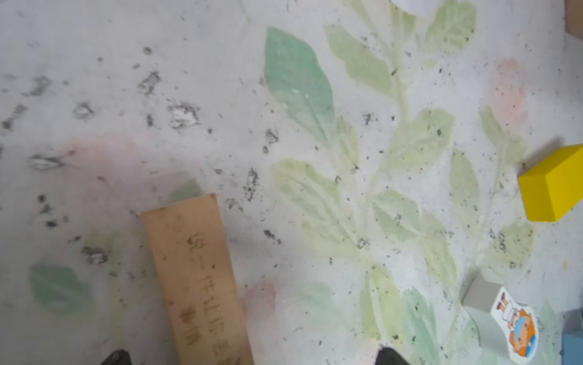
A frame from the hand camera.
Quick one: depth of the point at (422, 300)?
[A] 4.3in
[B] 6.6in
B
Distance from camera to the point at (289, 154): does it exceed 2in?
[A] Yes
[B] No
A
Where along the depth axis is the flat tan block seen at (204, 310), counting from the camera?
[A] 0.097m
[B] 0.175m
A
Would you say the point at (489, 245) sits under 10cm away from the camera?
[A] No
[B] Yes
A
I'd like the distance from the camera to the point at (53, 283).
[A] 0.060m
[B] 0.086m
B
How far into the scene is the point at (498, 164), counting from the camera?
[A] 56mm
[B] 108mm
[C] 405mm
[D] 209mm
D
